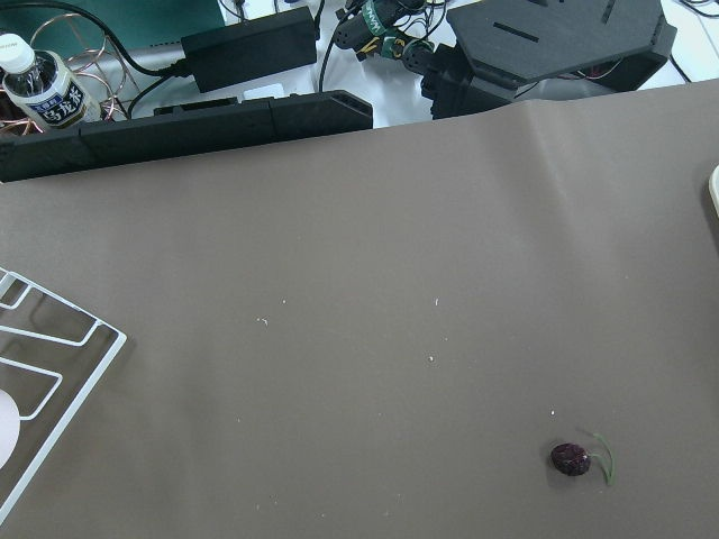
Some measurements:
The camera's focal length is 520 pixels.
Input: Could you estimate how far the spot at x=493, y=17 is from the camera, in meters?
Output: 0.593 meters
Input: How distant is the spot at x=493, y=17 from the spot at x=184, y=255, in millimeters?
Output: 431 millimeters
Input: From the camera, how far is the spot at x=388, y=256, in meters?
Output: 0.518 meters
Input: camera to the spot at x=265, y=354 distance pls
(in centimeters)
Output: 48.3 centimeters
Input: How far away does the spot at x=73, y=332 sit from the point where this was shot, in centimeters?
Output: 48.7 centimeters
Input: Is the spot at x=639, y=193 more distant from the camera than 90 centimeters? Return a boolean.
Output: false
